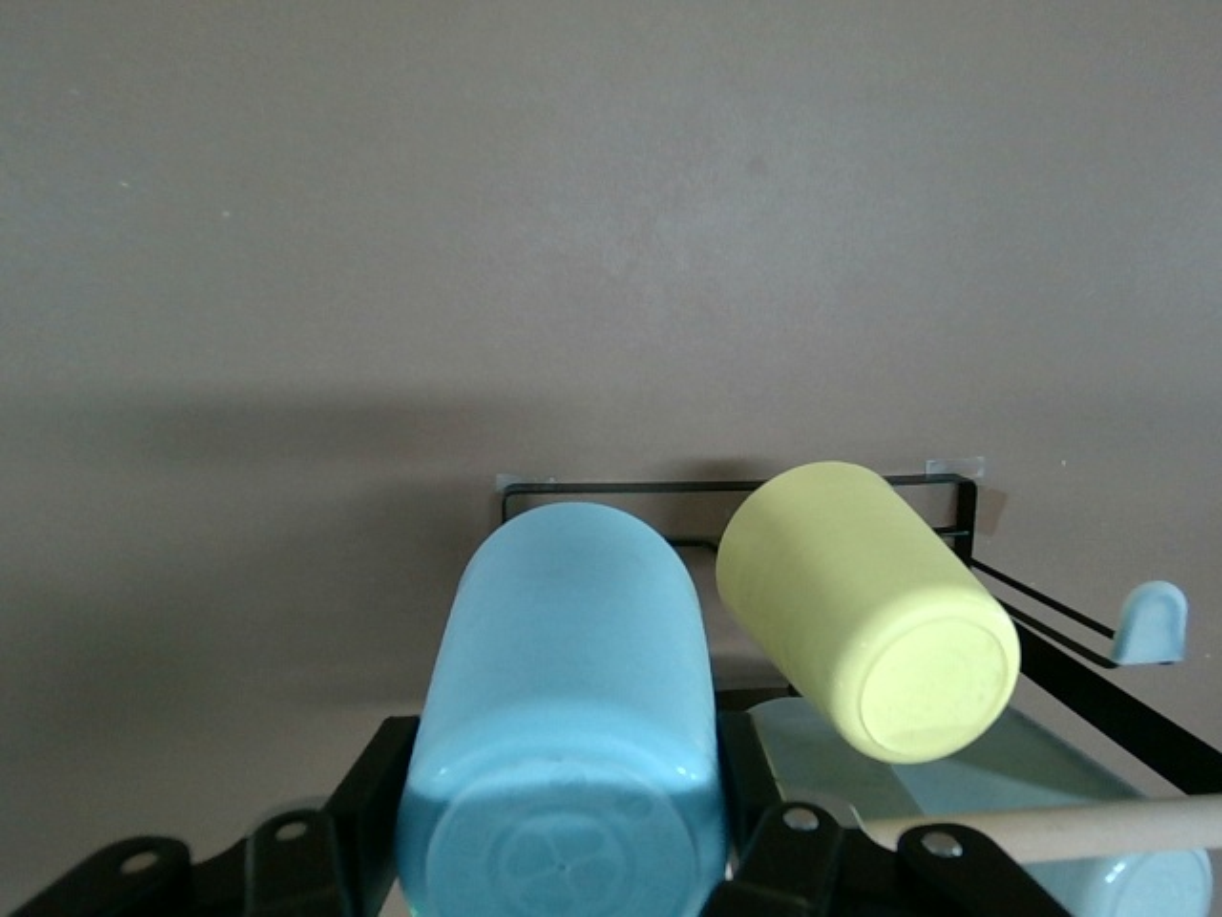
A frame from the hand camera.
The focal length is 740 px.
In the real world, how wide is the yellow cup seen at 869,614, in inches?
It's about 2.5 inches across.
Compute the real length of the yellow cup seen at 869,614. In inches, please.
That's around 4.1 inches.
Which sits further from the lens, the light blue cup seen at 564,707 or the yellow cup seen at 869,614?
Farther: the yellow cup
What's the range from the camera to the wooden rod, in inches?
Around 8.0 inches.
